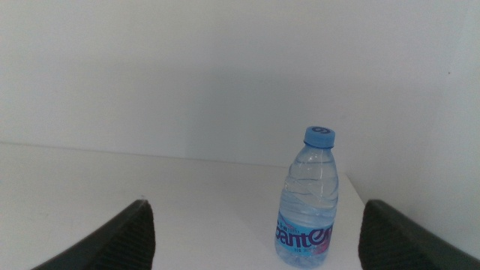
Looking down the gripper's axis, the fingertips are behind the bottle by 23.2 cm.
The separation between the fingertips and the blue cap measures 25.8 cm.
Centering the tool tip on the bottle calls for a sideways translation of 7.1 cm to the right.
